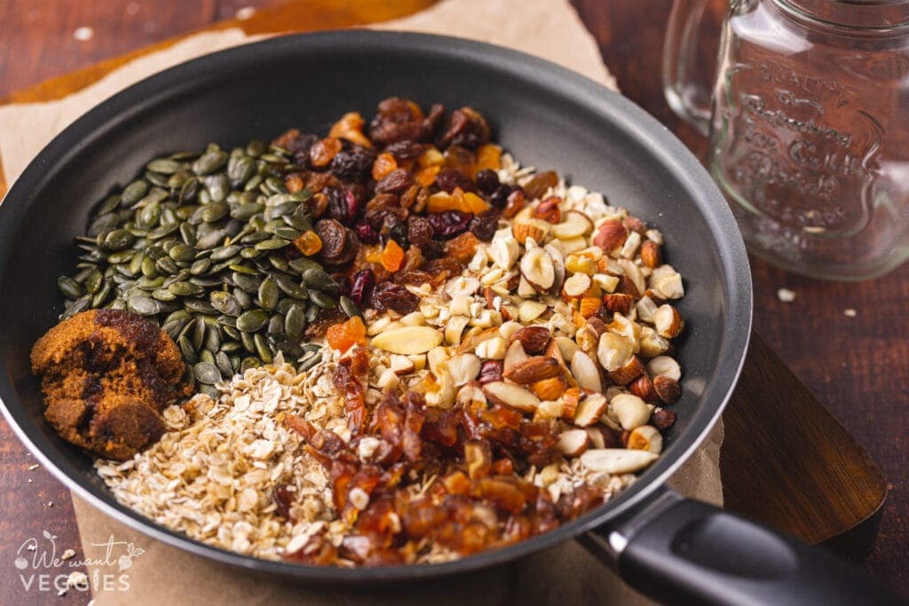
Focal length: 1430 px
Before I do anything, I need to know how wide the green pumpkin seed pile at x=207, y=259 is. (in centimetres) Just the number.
11.2
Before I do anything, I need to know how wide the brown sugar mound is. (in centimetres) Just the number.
5.5
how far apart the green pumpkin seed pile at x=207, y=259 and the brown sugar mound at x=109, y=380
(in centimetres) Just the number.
6.8
